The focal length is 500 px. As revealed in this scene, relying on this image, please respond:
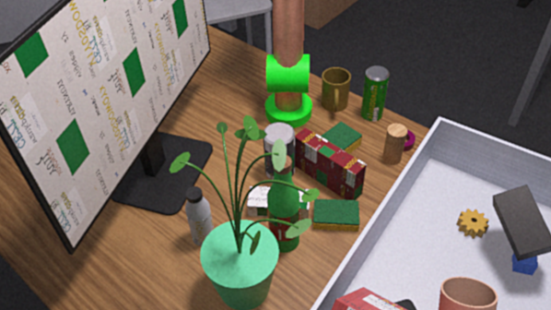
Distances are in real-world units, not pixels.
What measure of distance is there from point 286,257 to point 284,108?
0.382 meters

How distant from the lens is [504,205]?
2.915 ft

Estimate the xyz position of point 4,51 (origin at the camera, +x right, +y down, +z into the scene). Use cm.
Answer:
(-33.9, -12.9, 61.3)

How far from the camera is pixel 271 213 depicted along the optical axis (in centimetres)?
90.8

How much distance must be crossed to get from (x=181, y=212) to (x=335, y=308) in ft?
1.434

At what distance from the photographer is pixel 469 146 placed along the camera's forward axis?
3.465 feet

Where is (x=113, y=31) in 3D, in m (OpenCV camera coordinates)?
(-0.270, -0.205, 0.826)

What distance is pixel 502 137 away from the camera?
2312 mm

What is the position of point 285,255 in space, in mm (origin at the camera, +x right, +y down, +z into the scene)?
(18, 193, 982)

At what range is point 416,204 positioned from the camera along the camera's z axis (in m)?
1.054

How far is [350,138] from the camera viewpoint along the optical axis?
114.3 centimetres

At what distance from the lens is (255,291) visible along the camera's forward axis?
837mm

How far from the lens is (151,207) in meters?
1.056

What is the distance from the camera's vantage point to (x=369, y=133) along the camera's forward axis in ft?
3.946

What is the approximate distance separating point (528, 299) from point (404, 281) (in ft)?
0.688
